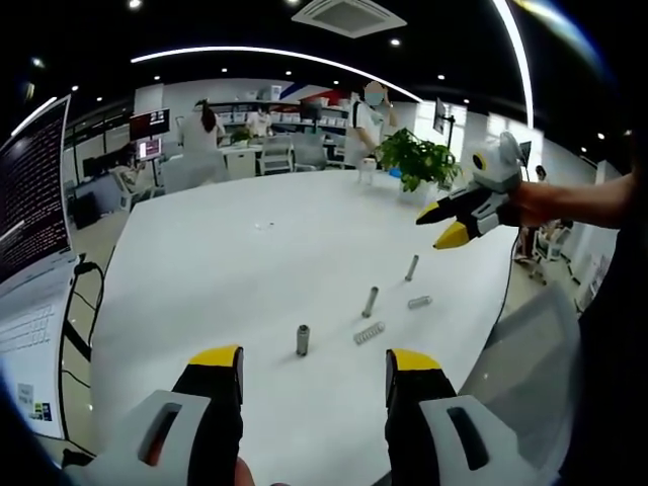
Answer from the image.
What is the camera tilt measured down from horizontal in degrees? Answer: 30°
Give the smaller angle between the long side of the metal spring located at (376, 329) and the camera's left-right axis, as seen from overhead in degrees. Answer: 34°
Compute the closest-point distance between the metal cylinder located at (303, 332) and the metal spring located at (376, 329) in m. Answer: 0.07 m
